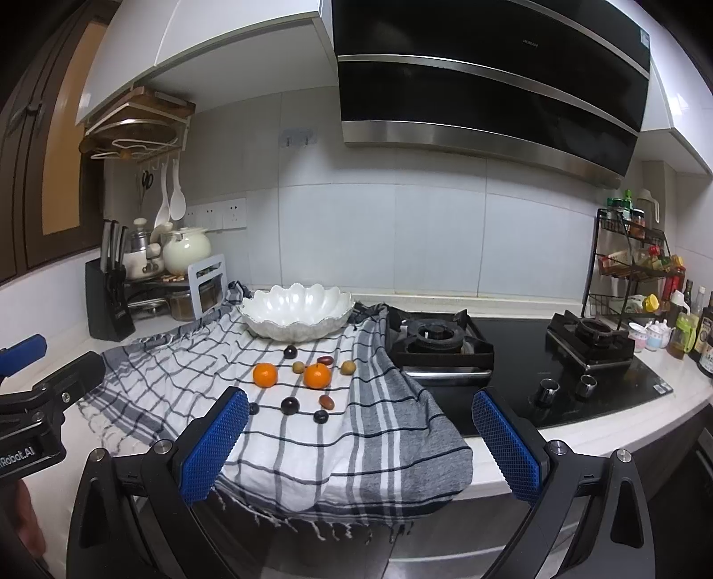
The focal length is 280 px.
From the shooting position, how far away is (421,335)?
56.9cm

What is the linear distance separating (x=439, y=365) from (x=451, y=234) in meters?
0.422

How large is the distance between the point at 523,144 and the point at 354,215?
50.1 centimetres

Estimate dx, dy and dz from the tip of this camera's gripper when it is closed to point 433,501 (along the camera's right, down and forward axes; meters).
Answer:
(0.084, 0.194, 0.127)

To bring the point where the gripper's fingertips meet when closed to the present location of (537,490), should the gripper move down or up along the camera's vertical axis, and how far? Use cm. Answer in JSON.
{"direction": "down", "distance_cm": 1.8}

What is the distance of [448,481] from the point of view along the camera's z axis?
10.14 inches

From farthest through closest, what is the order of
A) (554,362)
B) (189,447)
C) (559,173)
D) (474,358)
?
(559,173)
(554,362)
(474,358)
(189,447)

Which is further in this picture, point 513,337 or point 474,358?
point 513,337

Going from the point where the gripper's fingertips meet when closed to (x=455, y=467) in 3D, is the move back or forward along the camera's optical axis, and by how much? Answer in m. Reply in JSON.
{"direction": "forward", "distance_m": 0.140}

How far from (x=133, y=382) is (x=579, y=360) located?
95.6 centimetres

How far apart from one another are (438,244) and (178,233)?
72.8cm

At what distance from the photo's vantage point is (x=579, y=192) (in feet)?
2.051

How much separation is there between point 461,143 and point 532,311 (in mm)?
556

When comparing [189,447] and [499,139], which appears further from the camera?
[499,139]

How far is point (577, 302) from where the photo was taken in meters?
0.751

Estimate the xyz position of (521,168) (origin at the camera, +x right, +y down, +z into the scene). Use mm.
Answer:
(470, -403, 632)

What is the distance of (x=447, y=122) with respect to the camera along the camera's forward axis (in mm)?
511

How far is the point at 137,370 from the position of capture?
0.429 m

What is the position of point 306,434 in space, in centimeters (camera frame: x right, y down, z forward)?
(-7.5, 17.7, 34.4)

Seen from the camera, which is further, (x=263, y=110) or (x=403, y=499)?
(x=263, y=110)

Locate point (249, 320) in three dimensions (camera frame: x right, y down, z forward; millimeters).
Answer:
(-237, 30, 553)

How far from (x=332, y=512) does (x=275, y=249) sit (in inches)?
27.52

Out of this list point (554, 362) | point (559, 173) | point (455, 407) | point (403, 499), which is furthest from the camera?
point (559, 173)

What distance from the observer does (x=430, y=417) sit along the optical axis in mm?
347

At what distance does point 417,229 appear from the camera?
730mm

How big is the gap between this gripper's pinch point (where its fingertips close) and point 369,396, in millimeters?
306

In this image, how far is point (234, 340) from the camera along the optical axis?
593 millimetres
